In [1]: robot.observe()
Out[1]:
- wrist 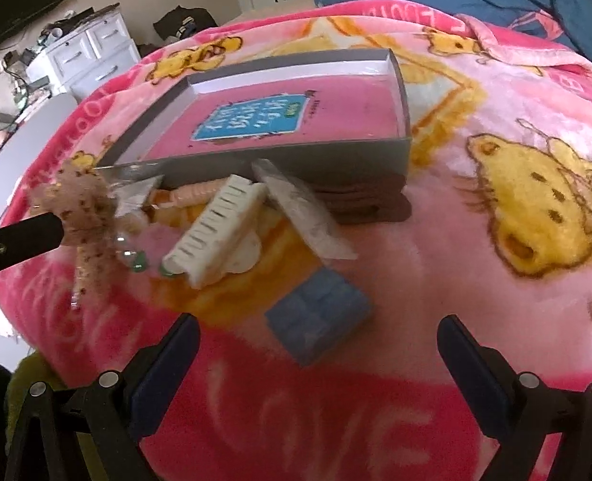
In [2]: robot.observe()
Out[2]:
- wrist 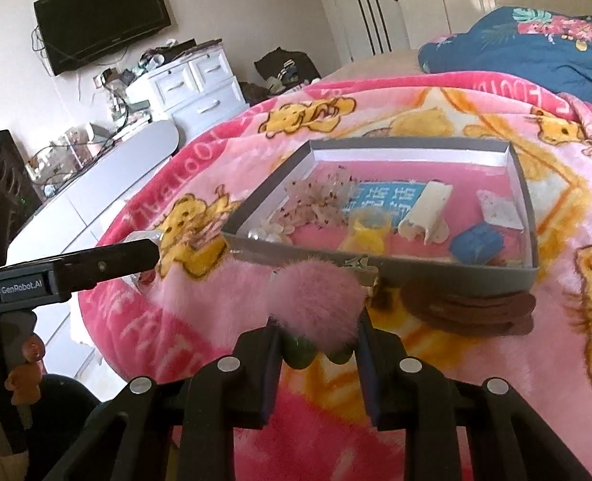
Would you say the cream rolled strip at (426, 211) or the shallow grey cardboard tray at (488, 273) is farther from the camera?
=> cream rolled strip
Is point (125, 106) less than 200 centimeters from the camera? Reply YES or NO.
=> YES
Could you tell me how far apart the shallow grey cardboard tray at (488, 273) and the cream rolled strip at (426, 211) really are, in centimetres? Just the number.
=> 8.4
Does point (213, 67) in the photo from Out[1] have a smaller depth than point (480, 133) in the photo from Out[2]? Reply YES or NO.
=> NO
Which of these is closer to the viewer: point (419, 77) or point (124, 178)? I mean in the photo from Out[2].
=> point (419, 77)
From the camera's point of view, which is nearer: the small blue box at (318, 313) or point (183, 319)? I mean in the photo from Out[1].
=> point (183, 319)
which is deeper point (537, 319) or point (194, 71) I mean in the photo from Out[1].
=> point (194, 71)
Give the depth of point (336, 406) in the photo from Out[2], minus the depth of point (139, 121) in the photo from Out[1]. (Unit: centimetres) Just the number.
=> -13.8
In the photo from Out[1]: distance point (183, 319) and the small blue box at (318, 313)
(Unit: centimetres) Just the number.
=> 5.9
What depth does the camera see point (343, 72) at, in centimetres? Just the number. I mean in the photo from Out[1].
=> 34.1
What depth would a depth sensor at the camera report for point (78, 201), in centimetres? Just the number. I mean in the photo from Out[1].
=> 14.6
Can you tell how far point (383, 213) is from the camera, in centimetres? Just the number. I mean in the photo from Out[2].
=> 29.4
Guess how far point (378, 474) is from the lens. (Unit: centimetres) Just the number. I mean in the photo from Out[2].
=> 13.1
